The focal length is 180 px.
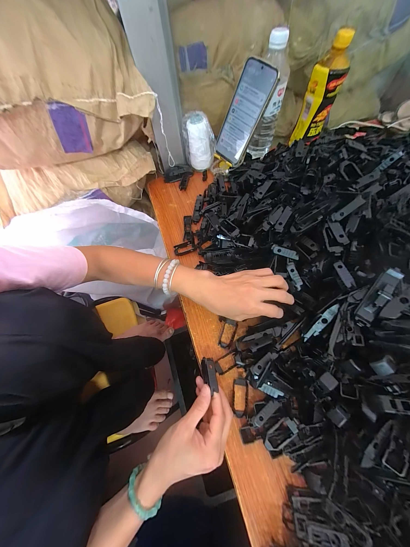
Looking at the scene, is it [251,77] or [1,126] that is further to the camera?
[251,77]

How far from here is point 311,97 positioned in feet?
1.346

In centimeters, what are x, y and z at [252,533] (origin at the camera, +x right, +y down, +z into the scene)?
(5.4, 30.0, 20.8)

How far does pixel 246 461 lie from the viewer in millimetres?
237

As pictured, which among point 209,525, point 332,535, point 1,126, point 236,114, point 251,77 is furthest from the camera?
point 209,525

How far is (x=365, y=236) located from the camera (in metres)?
0.250

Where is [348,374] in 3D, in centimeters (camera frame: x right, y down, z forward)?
(18.7, 13.1, 23.4)

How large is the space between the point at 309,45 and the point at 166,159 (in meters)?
0.431

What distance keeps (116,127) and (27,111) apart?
14.1 centimetres

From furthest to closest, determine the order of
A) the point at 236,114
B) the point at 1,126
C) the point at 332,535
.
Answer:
the point at 236,114, the point at 1,126, the point at 332,535

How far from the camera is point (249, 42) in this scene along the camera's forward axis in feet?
1.262

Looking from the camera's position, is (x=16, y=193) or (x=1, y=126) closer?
(x=1, y=126)

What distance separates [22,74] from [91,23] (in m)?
0.145

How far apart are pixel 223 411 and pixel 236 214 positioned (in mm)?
316

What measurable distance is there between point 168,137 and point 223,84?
0.170 meters

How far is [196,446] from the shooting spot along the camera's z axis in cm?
20.9

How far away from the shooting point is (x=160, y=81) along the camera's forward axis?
37.4 centimetres

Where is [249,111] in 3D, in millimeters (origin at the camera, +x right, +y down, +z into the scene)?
(93, -338, 376)

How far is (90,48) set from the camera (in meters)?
0.305

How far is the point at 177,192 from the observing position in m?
0.466

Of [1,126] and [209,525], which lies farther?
[209,525]

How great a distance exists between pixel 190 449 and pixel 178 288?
0.193 meters

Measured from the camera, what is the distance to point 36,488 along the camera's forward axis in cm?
13.1
